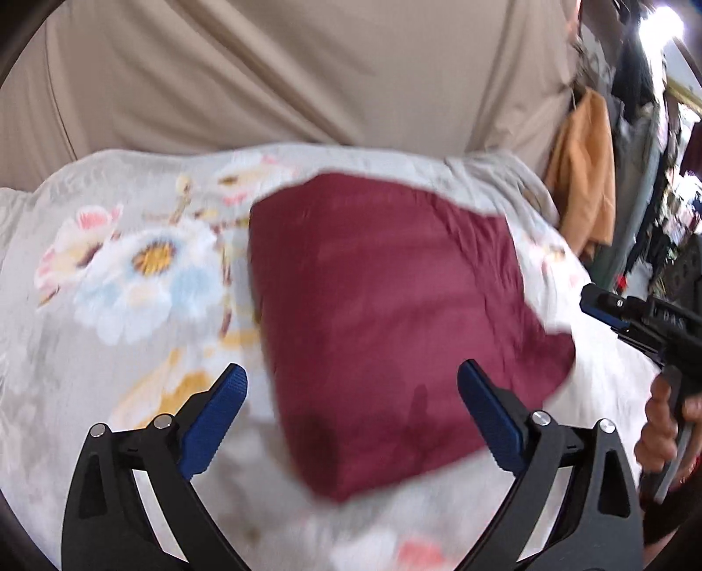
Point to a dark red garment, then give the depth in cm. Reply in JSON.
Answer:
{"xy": [386, 316], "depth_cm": 18.0}

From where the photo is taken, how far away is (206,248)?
300mm

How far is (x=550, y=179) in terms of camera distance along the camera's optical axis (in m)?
0.575

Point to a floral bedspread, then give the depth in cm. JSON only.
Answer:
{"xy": [132, 272], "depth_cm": 25.5}

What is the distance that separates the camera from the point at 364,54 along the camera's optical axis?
364mm

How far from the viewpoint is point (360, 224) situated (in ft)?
0.721

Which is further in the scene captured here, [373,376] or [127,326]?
[127,326]

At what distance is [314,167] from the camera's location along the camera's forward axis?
0.460m

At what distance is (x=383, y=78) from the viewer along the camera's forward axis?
416 mm

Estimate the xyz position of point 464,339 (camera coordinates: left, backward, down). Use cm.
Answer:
(-8.5, -18.3, 3.7)

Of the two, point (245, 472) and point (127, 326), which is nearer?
point (245, 472)

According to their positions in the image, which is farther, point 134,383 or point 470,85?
point 470,85

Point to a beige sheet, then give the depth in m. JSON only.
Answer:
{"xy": [285, 75], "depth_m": 0.358}

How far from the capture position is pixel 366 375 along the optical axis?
0.515ft

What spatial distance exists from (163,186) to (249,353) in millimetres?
362

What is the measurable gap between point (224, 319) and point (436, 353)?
7.52 inches

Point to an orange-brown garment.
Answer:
(584, 171)

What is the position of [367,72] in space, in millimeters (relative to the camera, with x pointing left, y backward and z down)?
(-35, -398, -411)

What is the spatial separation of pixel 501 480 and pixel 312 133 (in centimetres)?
61.7

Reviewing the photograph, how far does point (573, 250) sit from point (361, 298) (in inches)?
29.27

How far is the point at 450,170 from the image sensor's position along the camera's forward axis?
0.589 meters
